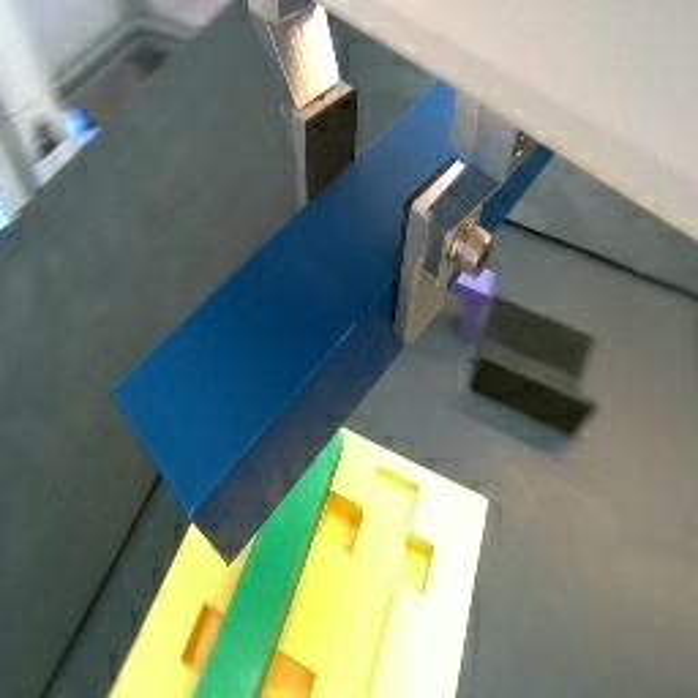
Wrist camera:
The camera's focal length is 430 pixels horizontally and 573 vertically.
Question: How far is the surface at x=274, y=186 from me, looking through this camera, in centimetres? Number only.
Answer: 57.1

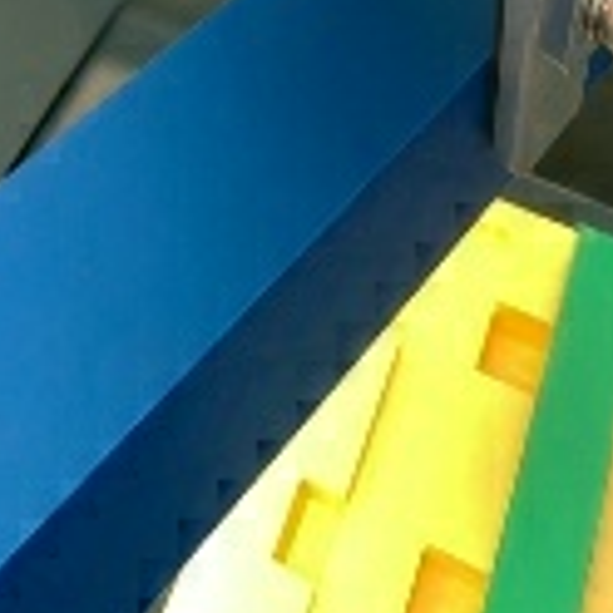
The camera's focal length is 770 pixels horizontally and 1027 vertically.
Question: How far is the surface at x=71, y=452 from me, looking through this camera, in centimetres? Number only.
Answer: 10.2

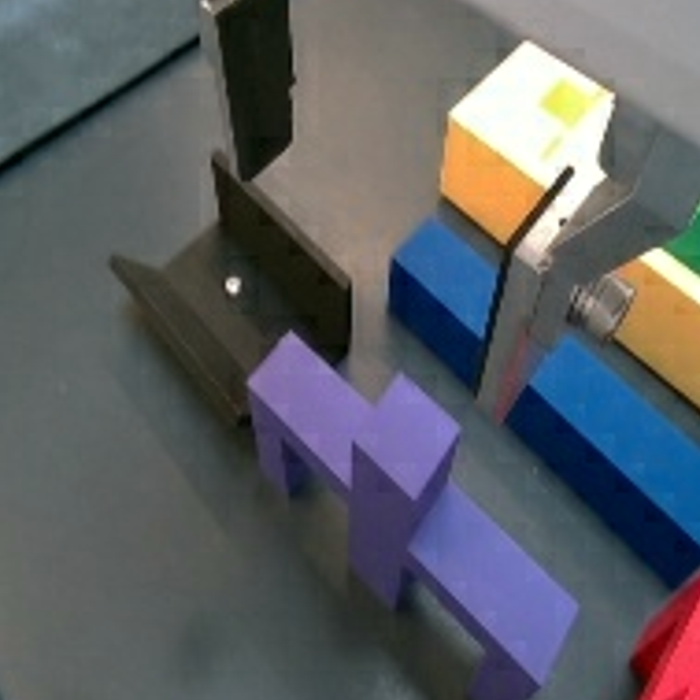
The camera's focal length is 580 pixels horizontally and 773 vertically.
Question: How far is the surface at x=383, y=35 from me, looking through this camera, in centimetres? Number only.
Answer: 51.0

